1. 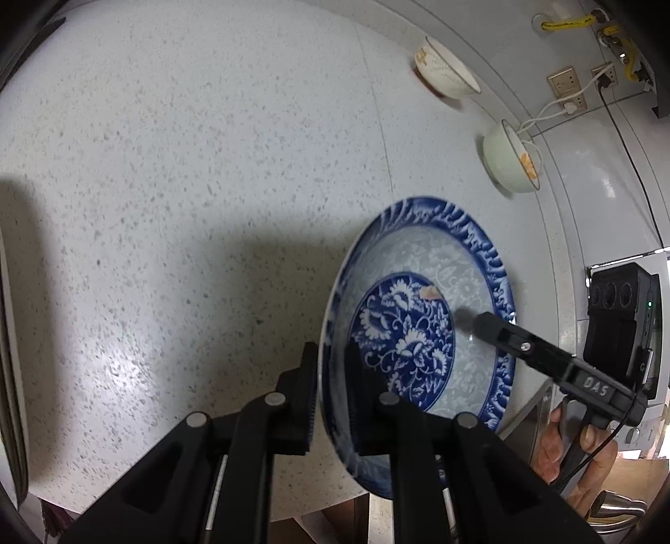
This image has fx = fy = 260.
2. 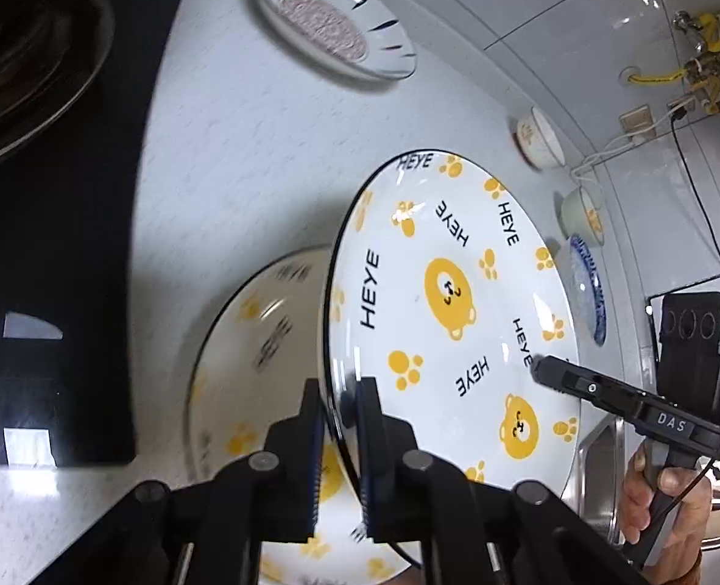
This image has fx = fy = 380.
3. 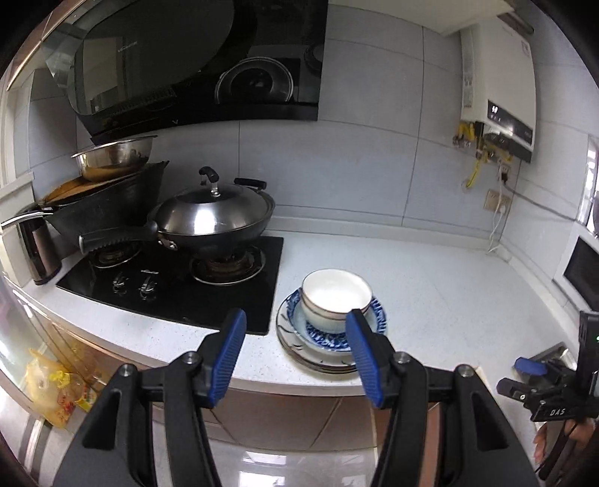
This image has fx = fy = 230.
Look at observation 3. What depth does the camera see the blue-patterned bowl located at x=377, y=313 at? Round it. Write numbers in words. fifteen inches
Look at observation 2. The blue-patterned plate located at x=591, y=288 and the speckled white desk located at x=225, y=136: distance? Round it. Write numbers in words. twenty-two inches
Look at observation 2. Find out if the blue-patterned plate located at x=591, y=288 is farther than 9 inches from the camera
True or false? true
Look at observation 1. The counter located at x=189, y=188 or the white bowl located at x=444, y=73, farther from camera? the white bowl
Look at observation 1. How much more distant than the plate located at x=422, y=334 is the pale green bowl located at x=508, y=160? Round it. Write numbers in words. four inches
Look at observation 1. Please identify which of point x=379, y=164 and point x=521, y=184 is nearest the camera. point x=379, y=164
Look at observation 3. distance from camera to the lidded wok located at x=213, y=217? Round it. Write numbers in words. seventeen inches
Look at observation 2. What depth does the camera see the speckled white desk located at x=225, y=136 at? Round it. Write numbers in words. eight inches
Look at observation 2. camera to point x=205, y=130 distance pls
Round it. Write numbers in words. eight inches
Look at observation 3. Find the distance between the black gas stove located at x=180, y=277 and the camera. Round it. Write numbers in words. twenty inches
